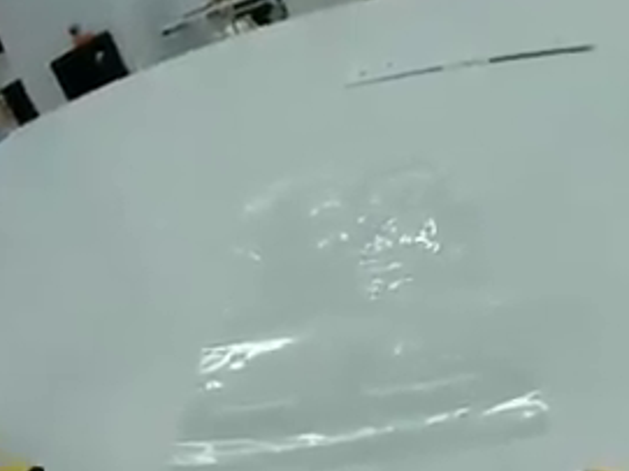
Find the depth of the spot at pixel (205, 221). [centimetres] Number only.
39.6
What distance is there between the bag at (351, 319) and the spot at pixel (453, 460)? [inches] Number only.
3.9
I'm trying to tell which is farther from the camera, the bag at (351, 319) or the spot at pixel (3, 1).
spot at pixel (3, 1)
